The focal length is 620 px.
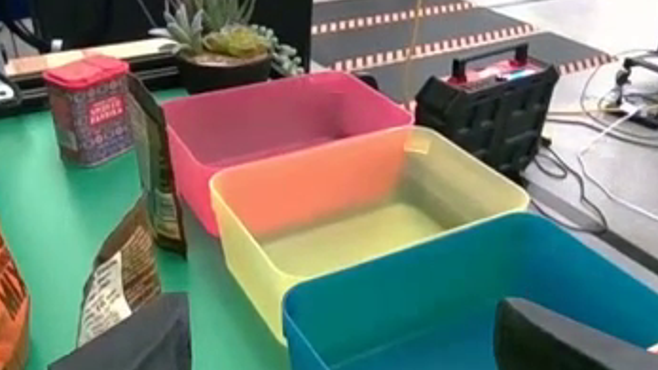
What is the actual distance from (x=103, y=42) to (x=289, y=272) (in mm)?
1226

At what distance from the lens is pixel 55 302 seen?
39.1 cm

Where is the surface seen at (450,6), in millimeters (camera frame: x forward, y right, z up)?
(3884, 737, 1091)

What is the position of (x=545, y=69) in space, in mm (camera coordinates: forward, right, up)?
(2069, 700, 375)

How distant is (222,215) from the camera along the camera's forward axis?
1.306 ft

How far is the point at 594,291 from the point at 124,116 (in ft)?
1.32

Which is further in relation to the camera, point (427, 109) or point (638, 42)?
point (638, 42)

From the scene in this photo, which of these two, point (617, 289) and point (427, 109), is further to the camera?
point (427, 109)

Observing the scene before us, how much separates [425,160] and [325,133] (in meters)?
0.13

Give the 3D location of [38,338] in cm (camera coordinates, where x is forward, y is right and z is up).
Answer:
(36.5, -17.9, -9.5)

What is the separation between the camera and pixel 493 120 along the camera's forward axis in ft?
6.60

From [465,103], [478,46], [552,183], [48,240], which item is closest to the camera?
[48,240]

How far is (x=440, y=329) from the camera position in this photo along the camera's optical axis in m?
0.40

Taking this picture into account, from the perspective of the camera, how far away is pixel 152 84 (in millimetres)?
673

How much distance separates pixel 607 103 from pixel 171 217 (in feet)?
8.97

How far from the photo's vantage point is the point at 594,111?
107.57 inches

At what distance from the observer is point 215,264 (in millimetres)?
437

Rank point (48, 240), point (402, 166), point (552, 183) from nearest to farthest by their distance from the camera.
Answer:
point (48, 240), point (402, 166), point (552, 183)

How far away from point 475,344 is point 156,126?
0.791 ft

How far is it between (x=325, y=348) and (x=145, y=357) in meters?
0.29

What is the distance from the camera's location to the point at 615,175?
230.3 cm

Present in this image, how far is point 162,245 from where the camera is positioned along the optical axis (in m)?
0.44

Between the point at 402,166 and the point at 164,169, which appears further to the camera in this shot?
the point at 402,166
